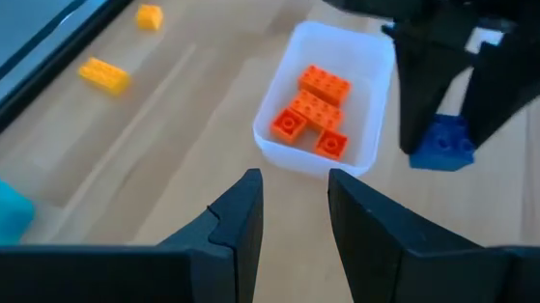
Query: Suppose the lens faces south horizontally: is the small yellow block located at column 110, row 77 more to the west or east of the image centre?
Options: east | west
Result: east
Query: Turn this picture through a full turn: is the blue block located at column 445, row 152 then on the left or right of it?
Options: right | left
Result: right
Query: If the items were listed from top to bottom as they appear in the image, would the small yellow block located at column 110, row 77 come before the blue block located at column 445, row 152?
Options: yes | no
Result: yes
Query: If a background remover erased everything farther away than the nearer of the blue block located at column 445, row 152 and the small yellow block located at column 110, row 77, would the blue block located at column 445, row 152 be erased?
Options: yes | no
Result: no
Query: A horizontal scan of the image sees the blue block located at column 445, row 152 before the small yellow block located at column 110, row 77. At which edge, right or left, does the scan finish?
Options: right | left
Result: left
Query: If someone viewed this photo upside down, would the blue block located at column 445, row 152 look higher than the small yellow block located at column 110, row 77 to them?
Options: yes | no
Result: yes
